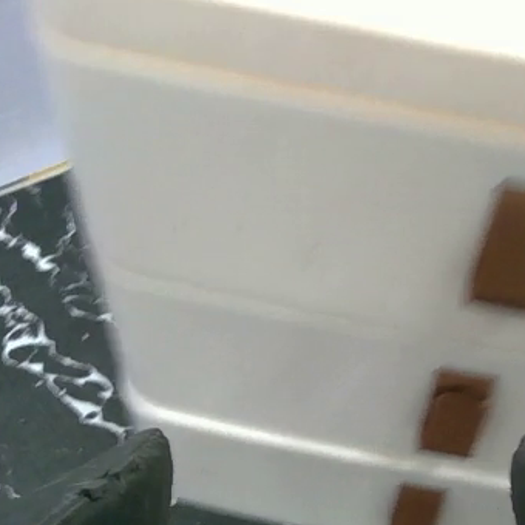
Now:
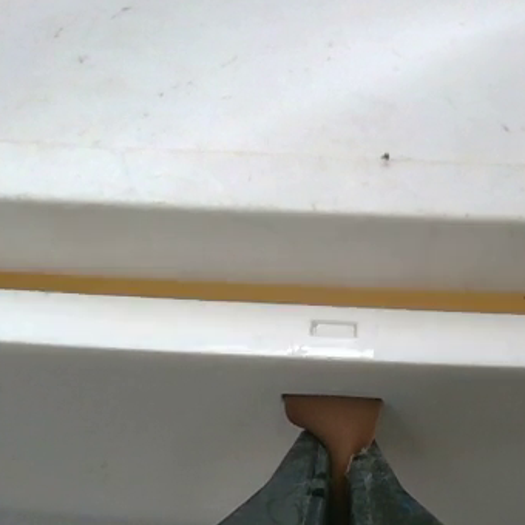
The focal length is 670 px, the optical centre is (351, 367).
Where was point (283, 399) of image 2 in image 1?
moved
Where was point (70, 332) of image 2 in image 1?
out of view
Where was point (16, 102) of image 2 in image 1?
out of view
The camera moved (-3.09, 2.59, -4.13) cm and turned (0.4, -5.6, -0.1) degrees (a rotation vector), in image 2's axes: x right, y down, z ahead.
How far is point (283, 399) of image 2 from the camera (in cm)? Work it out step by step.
Same point in image 1: it moved, so can't triangulate
Depth ≈ 13.2 cm
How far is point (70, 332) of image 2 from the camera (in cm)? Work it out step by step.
Same point in image 1: out of view, so can't triangulate
Depth ≈ 12.4 cm
